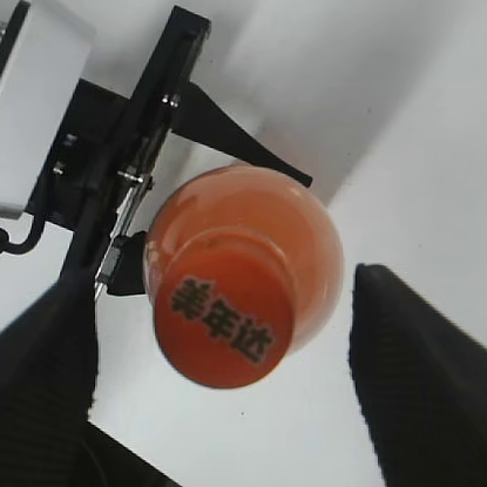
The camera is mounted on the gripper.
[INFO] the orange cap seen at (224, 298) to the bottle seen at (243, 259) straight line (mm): 8
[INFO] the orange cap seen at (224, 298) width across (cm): 3
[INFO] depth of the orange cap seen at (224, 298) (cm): 11
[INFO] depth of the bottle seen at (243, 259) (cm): 11
